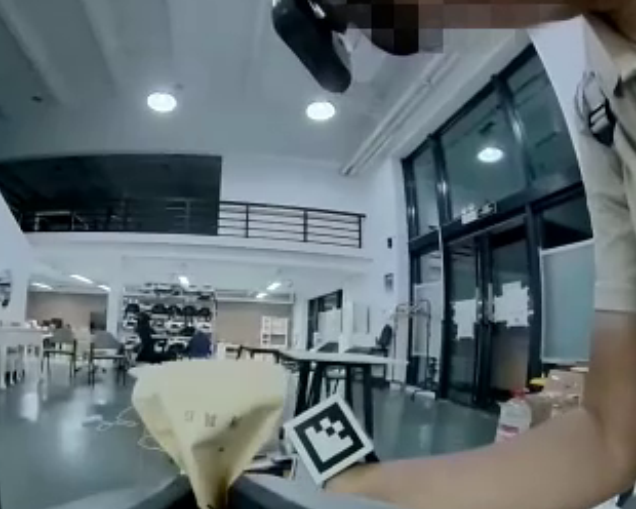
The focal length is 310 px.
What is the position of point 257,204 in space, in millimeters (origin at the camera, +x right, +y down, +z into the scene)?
(-1264, -1115, 6790)

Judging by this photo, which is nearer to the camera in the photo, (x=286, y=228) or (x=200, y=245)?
(x=200, y=245)

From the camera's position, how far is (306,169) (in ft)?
24.23

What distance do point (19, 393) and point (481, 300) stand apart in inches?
242.97

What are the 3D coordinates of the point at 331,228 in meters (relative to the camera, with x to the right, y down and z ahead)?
(0.301, -0.572, 7.282)

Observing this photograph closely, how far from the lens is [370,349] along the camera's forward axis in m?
6.20

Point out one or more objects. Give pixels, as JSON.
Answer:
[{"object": "tan paper-wrapped toothbrush", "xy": [212, 479]}]

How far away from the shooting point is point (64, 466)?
1081mm

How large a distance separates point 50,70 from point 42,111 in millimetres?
1390

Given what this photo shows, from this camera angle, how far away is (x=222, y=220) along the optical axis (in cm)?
650.8

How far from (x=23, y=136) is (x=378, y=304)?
885.1cm

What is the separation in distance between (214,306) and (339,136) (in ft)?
15.29

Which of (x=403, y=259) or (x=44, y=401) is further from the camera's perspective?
(x=403, y=259)

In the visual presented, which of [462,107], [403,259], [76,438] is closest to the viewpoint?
[76,438]

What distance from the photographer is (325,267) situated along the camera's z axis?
679.9 centimetres

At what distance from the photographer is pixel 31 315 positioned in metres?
5.94

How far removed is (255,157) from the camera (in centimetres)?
703.7

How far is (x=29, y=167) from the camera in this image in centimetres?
551.9
